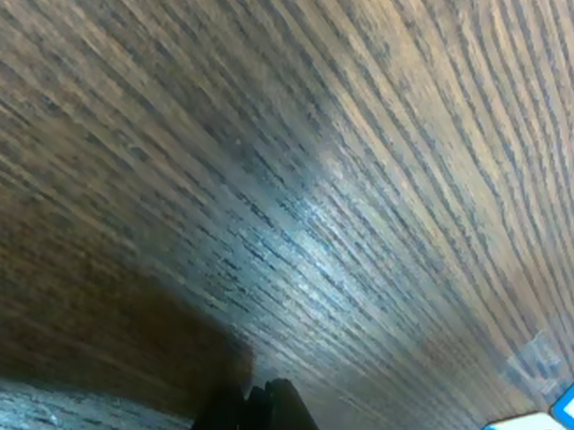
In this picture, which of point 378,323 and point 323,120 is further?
point 378,323

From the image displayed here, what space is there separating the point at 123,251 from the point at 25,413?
0.089 feet

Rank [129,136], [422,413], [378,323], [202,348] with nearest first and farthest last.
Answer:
[129,136] < [202,348] < [378,323] < [422,413]

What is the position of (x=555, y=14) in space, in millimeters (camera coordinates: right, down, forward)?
(43, -32, 94)

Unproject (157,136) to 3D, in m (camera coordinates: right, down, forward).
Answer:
(-0.015, -0.009, 0.066)

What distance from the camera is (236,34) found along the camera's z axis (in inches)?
2.58

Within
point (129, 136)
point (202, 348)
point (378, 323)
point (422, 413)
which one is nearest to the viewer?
point (129, 136)

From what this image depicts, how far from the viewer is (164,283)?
3.05 inches

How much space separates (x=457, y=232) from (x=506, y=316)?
0.132ft

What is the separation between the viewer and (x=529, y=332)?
0.489 feet

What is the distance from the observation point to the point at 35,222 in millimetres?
63

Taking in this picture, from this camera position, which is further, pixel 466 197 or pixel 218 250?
pixel 466 197

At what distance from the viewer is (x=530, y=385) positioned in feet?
0.550

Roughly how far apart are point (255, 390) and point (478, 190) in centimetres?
5.4

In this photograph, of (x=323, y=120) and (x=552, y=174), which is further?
(x=552, y=174)

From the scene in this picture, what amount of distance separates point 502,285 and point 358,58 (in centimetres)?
7.4

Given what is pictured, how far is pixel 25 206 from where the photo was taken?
0.062m

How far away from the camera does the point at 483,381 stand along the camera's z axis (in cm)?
14.9

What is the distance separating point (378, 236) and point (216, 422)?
4.1 centimetres

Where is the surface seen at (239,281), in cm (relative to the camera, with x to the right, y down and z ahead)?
(-0.7, 1.0, 8.5)

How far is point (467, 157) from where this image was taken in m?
0.100

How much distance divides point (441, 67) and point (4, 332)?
70 millimetres

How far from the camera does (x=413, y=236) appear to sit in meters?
0.102
